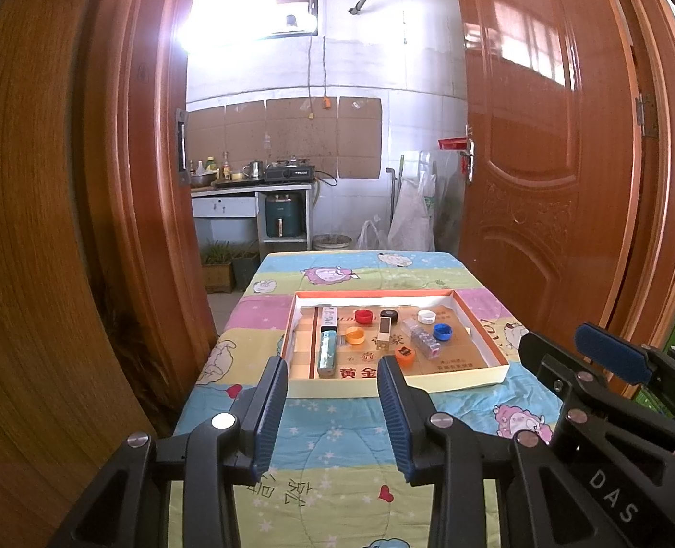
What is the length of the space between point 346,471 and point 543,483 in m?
0.240

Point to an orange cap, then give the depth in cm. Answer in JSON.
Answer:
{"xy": [355, 335], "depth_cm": 43.8}

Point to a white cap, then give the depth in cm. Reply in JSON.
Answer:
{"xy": [427, 315], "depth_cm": 48.9}

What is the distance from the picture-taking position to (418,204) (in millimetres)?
1562

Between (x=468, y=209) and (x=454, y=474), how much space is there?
1.269 meters

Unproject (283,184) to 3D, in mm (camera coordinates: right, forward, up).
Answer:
(-330, 1736, 552)

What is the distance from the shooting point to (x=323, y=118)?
2055mm

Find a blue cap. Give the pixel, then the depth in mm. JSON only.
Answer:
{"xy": [443, 332], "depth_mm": 448}

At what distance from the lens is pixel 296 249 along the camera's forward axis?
200.8cm

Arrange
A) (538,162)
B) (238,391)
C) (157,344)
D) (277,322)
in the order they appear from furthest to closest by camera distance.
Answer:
(538,162), (277,322), (238,391), (157,344)

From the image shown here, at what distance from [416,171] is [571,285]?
1.837 meters

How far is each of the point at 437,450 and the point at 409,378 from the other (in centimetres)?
27.1

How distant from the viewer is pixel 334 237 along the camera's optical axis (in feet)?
7.393

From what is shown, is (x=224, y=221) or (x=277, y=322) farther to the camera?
(x=224, y=221)

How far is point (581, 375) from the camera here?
0.080 metres

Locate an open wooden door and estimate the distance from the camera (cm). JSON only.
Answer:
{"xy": [544, 168], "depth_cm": 65.3}

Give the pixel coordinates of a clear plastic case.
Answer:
[421,338]

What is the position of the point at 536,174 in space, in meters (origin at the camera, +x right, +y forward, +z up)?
(0.590, 0.695, 0.303)

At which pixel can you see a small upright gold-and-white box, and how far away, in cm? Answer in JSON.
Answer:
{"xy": [384, 332], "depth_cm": 42.5}

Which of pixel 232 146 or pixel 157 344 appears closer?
pixel 157 344

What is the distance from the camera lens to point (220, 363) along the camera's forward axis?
38.0 centimetres

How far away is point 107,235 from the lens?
0.233 meters

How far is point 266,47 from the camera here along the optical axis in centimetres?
181.2
